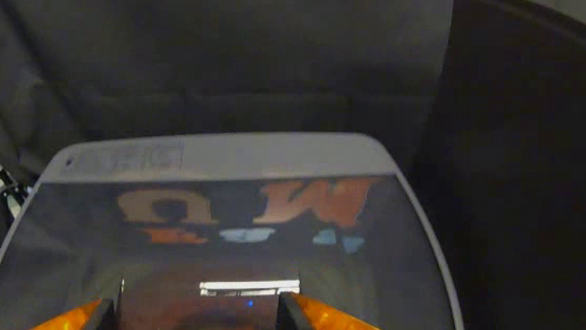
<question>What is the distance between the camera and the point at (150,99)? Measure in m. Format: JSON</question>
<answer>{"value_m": 0.634}</answer>
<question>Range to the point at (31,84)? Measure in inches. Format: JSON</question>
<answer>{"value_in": 21.7}</answer>
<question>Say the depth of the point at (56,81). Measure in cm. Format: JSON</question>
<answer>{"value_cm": 56.8}</answer>
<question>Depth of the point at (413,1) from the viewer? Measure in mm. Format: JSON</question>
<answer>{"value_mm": 577}</answer>
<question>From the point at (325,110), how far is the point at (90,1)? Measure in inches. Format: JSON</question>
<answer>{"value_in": 21.2}</answer>
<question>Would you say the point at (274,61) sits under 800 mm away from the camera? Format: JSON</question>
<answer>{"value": true}</answer>
